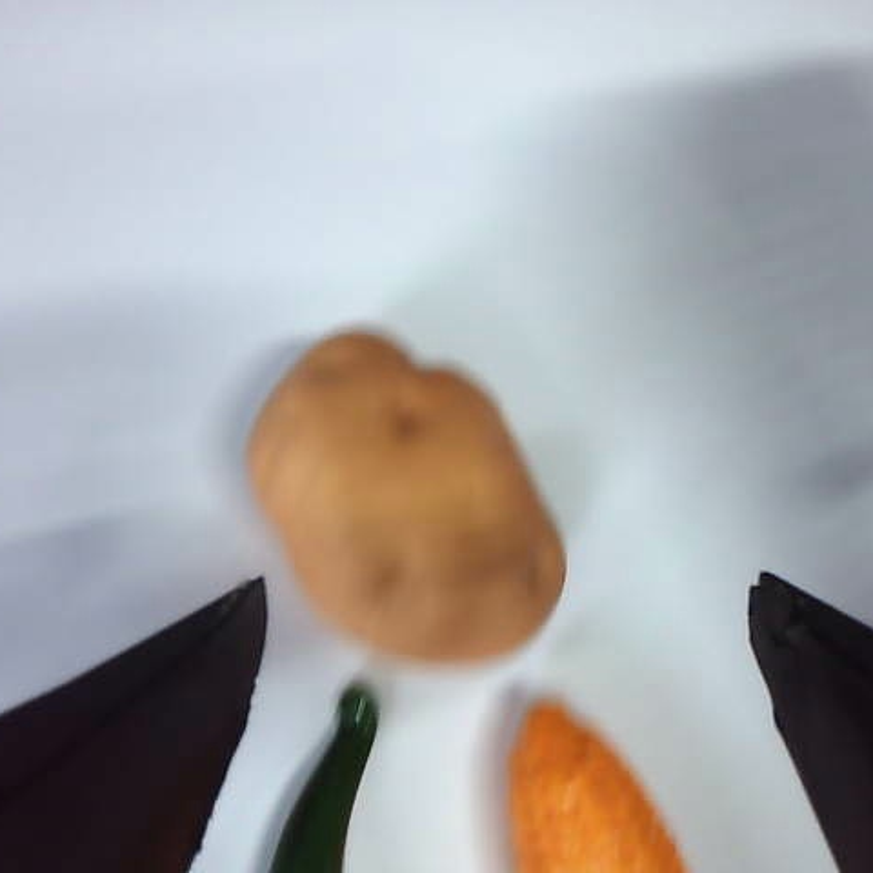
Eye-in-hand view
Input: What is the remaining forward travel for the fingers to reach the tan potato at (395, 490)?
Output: 6.1 cm
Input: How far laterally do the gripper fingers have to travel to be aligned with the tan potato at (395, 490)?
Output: left by 2.7 cm
